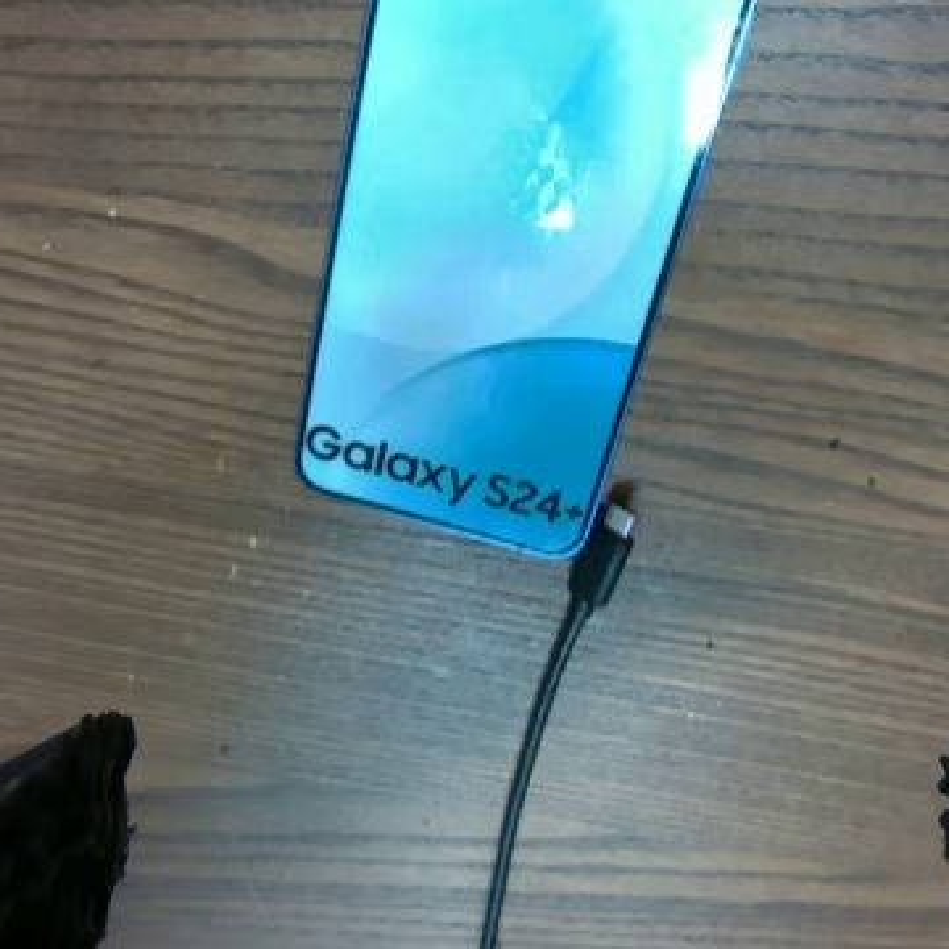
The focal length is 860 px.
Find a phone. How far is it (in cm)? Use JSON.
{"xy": [539, 104], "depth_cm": 17.7}
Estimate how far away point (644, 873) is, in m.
0.26
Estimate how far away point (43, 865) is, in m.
0.08
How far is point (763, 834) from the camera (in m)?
0.26
